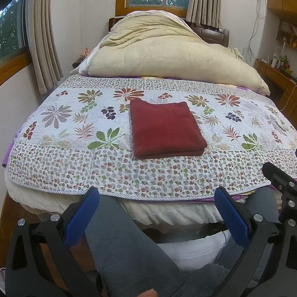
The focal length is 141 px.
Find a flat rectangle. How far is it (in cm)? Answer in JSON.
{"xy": [166, 127], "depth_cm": 46.4}
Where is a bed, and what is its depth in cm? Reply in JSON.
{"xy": [167, 52], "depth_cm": 78.0}
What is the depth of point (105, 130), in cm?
48.6
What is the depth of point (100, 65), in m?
0.771
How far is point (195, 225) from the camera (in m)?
0.441
